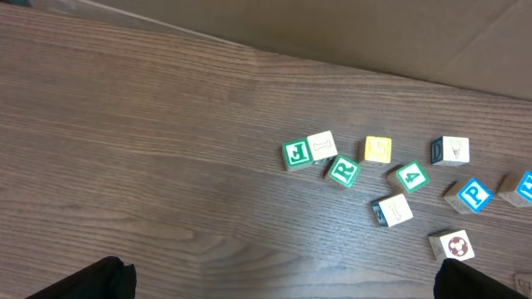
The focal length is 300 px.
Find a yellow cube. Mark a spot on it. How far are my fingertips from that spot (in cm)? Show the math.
Where the fingertips would meet: at (270, 275), depth ~ 9.5 cm
Yellow cube: at (375, 148), depth ~ 35.6 cm
Ahead = object depth - fingertip depth = 35.6 - 9.5 = 26.1 cm
Right of the fingertips ~ 12.1 cm
Down from the fingertips ~ -5.7 cm
Distance = sqrt(ahead**2 + right**2 + down**2) = sqrt(26.1**2 + 12.1**2 + (-5.7)**2) = 29.3 cm
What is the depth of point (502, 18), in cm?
28.3
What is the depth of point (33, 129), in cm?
39.7
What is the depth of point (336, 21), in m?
0.34
